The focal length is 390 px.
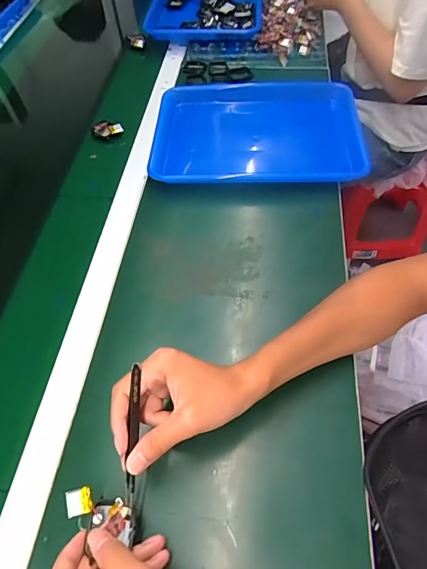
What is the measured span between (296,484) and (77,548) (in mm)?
198

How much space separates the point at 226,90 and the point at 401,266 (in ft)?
1.52

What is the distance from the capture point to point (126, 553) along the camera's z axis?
0.30 m

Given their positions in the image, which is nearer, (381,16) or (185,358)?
(185,358)

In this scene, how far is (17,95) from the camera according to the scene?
2.25 metres

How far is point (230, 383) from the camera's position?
0.35 metres

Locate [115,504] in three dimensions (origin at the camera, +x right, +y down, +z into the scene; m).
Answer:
(-0.084, 0.188, 0.335)

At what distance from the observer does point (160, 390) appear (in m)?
0.36

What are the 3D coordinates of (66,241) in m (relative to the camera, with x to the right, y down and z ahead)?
(-0.219, -0.064, 0.584)

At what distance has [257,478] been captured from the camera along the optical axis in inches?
14.81

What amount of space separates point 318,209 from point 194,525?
0.43m

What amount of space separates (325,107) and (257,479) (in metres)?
0.60

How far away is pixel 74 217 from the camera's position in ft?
1.97

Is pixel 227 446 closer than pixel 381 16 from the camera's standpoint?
Yes

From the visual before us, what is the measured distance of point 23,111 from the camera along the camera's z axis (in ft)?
7.72

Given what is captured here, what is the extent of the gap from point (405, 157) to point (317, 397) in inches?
29.82

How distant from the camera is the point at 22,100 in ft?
7.56

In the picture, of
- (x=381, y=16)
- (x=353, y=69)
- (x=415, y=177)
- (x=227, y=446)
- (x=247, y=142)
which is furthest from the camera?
(x=415, y=177)

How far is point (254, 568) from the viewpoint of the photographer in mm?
333

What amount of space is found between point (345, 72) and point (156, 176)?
58.3 cm

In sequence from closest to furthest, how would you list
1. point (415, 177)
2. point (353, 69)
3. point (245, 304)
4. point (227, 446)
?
1. point (227, 446)
2. point (245, 304)
3. point (353, 69)
4. point (415, 177)

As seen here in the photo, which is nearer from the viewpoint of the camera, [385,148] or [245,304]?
[245,304]

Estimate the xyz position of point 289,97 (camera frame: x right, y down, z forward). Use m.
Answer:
(0.131, -0.326, 0.681)
